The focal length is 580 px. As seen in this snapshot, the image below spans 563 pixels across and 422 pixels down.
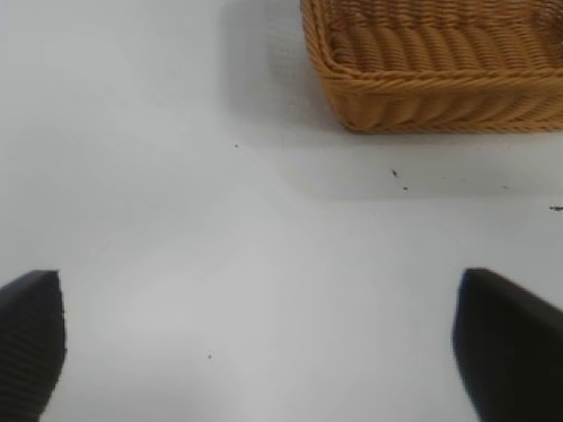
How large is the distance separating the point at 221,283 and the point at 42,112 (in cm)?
23.3

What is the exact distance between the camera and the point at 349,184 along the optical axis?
46.1cm

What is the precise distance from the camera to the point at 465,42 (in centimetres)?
54.6

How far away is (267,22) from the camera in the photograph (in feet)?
1.91

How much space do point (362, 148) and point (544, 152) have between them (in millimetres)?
149

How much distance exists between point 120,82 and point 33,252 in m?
0.18

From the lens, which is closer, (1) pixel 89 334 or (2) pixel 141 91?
(1) pixel 89 334

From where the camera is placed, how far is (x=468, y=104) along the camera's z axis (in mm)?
444

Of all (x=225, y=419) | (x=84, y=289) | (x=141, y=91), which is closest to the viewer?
(x=225, y=419)

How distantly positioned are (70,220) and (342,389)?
0.23m

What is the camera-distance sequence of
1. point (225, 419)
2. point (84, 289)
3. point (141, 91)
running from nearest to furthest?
point (225, 419) < point (84, 289) < point (141, 91)

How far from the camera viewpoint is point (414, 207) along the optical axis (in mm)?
450

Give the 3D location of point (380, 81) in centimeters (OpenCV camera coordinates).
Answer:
(6.9, -8.9, 40.2)

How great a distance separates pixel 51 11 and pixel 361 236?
39.3 centimetres

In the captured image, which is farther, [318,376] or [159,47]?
[159,47]

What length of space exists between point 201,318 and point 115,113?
0.696ft

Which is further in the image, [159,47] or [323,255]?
[159,47]

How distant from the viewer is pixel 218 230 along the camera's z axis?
0.43 meters

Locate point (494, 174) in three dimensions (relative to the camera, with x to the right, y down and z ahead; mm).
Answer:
(170, -30, 471)

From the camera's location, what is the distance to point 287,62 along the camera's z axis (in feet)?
1.79

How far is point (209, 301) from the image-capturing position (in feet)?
1.31

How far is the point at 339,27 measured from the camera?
0.55 meters

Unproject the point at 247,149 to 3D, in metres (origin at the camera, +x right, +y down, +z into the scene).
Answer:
(-0.028, -0.051, 0.480)
